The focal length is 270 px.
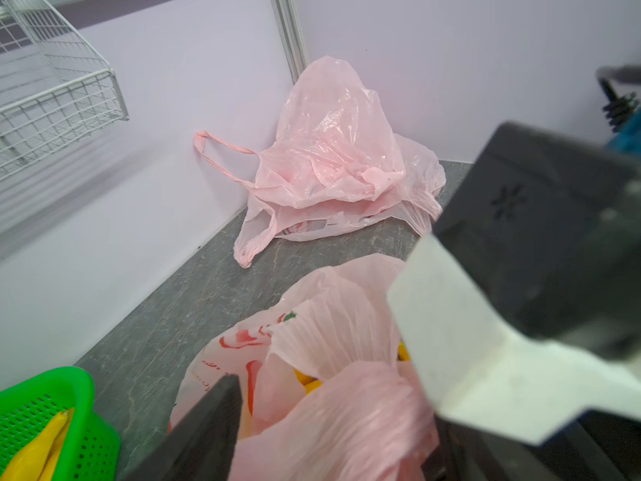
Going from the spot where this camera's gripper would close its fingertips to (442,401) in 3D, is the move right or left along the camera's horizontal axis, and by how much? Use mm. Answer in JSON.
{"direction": "right", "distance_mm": 18}

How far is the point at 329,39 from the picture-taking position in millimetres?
613

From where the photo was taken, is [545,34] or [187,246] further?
[187,246]

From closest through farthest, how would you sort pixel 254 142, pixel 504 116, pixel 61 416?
pixel 61 416
pixel 504 116
pixel 254 142

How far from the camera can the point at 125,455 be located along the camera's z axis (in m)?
0.324

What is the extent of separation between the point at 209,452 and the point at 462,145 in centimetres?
65.7

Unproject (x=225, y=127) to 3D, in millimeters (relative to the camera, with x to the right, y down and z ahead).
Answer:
(-201, -226, 580)

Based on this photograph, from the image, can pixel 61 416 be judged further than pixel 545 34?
No

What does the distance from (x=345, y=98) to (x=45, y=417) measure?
622 mm

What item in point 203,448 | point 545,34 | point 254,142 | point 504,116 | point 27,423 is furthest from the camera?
point 254,142

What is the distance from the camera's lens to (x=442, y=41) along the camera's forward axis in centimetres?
49.0

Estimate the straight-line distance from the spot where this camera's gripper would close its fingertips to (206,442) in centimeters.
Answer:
4.1

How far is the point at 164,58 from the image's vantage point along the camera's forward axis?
466 mm

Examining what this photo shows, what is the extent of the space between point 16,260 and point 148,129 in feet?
0.830

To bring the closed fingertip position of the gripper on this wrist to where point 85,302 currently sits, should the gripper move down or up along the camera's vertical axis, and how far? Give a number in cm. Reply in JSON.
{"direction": "down", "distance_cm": 4.5}

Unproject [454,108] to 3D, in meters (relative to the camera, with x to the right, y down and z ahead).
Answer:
(0.278, -0.256, 0.542)

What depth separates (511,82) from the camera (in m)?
0.466

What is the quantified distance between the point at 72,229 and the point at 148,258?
116 mm

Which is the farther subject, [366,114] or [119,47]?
[366,114]

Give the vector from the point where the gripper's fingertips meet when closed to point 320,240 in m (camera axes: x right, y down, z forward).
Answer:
(-0.002, -0.049, 0.388)

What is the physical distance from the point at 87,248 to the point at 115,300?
0.315 ft

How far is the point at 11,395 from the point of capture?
298 millimetres

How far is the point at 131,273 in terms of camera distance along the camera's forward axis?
50.0cm

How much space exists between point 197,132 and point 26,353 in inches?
16.50

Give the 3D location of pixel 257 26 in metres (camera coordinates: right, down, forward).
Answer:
(-0.135, -0.437, 0.587)

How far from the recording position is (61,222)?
41.6cm

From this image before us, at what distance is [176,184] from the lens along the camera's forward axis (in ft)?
1.731
